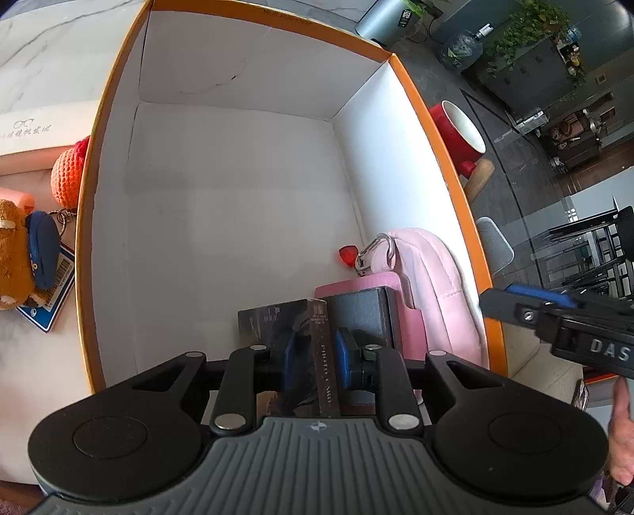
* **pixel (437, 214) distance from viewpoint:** 22.3 centimetres
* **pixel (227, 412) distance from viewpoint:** 6.3 centimetres
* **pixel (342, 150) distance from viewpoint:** 31.9 centimetres
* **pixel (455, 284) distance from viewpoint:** 20.2 centimetres
